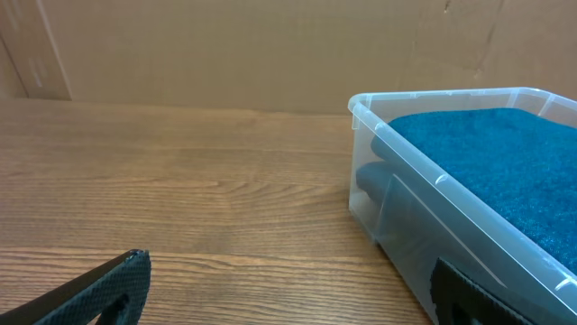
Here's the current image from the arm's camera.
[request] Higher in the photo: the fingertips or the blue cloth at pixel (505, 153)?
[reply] The blue cloth at pixel (505, 153)
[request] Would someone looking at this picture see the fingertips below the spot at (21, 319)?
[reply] No
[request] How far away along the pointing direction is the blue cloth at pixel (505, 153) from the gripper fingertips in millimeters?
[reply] 147 millimetres
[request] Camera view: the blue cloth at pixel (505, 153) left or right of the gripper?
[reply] Right
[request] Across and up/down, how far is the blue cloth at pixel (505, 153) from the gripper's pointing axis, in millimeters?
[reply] Right by 178 millimetres, down by 26 millimetres
